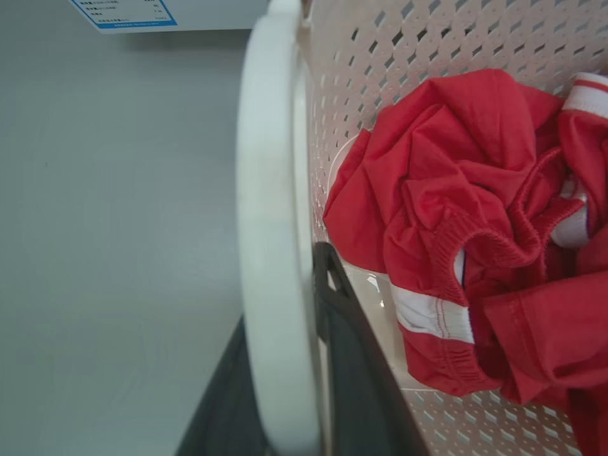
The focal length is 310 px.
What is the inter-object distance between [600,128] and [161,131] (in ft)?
1.08

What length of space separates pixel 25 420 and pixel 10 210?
20.5 centimetres

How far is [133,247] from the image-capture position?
0.29 m

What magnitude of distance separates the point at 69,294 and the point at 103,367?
0.08 meters

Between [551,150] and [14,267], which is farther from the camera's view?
[14,267]

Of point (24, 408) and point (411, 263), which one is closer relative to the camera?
point (411, 263)

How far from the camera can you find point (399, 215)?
153 millimetres

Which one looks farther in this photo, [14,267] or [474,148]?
[14,267]

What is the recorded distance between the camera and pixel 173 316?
0.29 m

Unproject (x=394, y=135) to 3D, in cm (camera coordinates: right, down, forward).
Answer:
(4.9, -4.9, 16.7)

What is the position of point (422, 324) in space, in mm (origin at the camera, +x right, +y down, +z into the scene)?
(56, 45, 141)

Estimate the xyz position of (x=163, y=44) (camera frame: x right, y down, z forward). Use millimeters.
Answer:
(-140, -183, 307)

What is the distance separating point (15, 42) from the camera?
0.30 meters

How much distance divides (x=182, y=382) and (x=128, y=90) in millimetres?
290

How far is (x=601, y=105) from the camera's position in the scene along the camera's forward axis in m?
0.15

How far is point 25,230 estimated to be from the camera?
0.946 ft

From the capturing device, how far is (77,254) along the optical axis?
28.9 cm

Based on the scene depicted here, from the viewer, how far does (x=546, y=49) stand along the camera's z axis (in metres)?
0.16

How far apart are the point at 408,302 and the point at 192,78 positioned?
29.2 centimetres

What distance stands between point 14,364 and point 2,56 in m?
0.31

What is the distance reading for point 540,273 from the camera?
0.15 m
